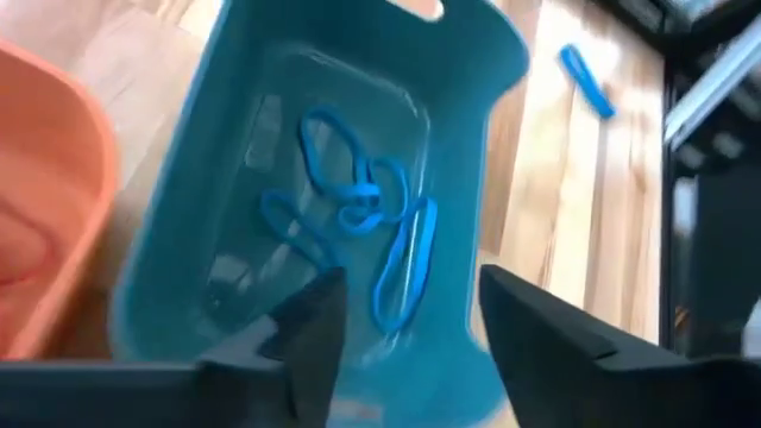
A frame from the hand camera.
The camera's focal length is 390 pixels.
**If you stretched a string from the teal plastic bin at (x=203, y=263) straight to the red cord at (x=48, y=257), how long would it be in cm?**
6.0 centimetres

